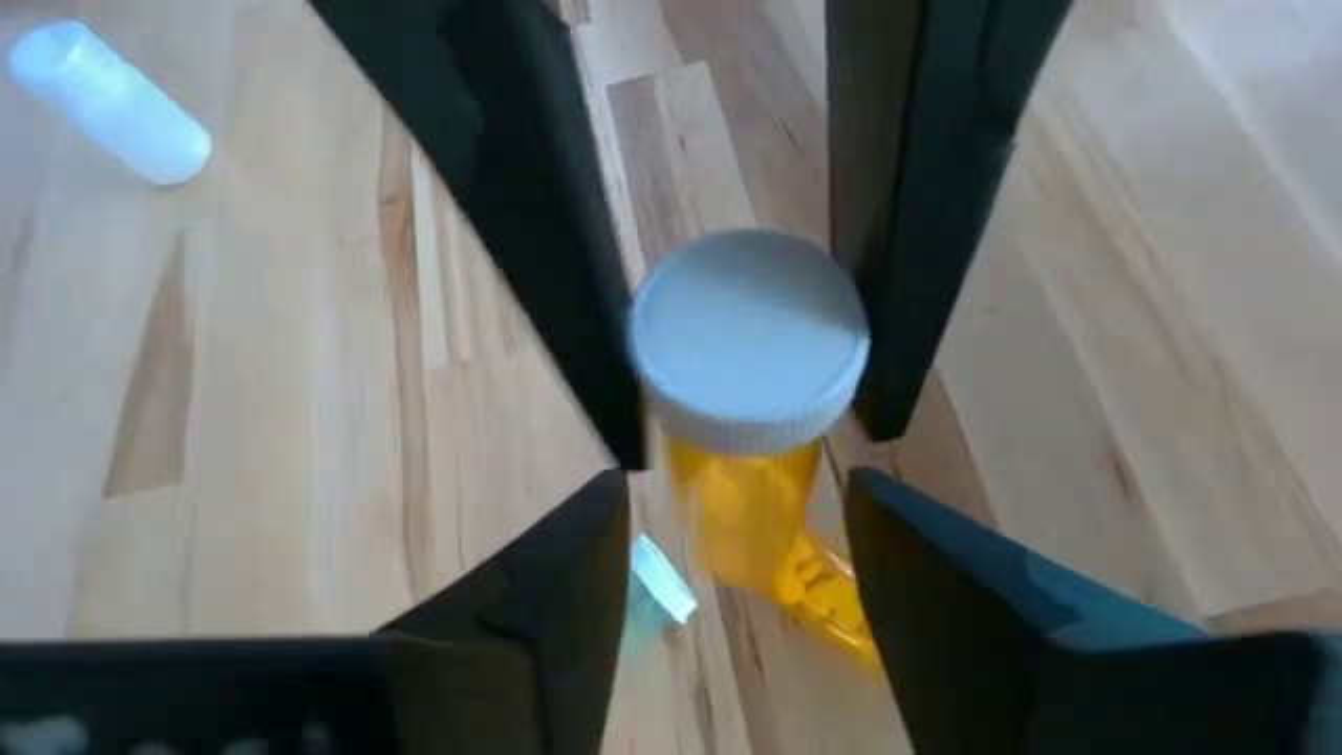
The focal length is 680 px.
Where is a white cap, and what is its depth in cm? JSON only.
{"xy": [747, 321], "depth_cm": 7.7}
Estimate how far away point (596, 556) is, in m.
0.078
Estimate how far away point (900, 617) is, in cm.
8.5
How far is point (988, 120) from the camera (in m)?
0.063
